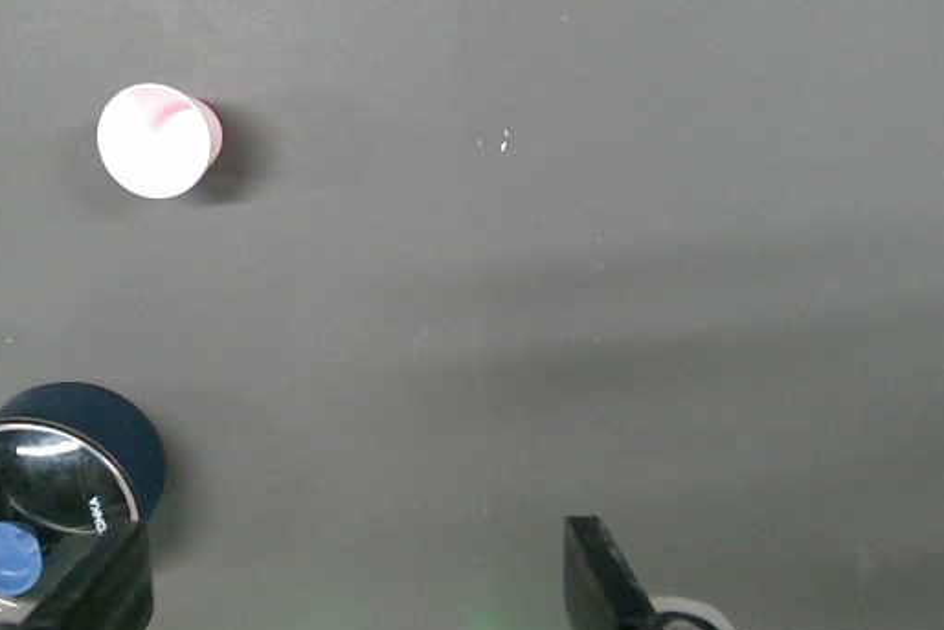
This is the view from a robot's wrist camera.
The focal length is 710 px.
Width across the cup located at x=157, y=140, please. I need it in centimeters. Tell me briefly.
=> The estimated width of the cup located at x=157, y=140 is 8.1 cm.
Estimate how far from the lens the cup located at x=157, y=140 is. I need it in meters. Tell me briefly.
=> Measured from the camera, the cup located at x=157, y=140 is 0.498 m away.
